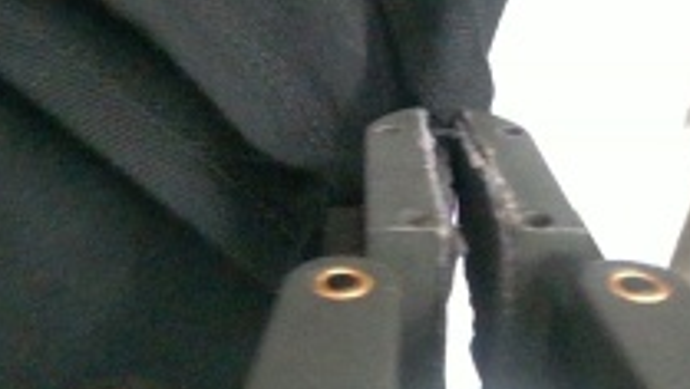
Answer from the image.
| pixel (440, 169) distance to camera | 10.8cm |
| depth to pixel (252, 308) | 12.0cm |
| pixel (318, 288) depth estimate | 7.4cm |
| pixel (37, 14) z-depth | 12.7cm |
| depth of pixel (216, 31) | 13.5cm |
| pixel (315, 225) distance from lens | 11.6cm |
